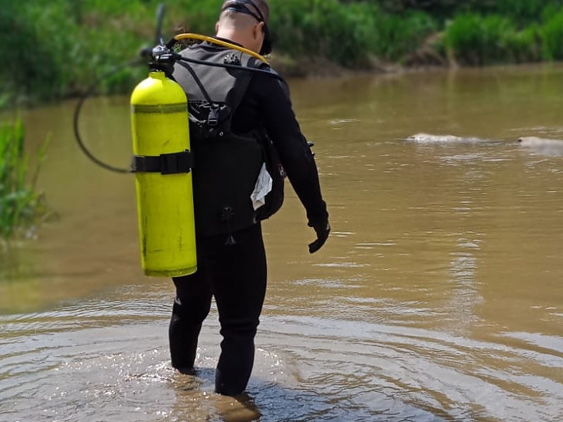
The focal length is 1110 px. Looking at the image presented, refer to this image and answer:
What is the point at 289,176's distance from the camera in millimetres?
3900

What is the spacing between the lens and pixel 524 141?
26.2ft

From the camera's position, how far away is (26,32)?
16.5m

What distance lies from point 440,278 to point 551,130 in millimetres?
3794

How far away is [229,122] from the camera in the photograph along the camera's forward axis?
378cm

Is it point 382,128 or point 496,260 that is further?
point 382,128

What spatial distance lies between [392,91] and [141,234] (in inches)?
424

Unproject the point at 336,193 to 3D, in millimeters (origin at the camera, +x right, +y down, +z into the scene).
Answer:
(290, -90, 5826)

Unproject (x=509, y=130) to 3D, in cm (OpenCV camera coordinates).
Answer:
(184, -64, 885)

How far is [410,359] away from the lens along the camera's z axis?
14.6ft

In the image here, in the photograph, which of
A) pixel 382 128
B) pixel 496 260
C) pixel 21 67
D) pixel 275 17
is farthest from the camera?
pixel 275 17

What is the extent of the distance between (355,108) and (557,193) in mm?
3863

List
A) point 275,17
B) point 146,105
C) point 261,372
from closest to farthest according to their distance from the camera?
point 146,105 < point 261,372 < point 275,17

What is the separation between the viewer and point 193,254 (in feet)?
12.4

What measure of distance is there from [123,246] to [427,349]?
3.26m

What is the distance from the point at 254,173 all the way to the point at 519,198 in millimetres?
2936

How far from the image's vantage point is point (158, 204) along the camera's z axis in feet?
12.2

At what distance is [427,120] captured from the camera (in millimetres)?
9864

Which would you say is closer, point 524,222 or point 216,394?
point 216,394

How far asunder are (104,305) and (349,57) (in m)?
13.7

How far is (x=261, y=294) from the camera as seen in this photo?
158 inches

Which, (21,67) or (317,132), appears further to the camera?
(21,67)

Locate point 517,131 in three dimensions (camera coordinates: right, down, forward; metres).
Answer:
(1.91, -0.64, 8.90)
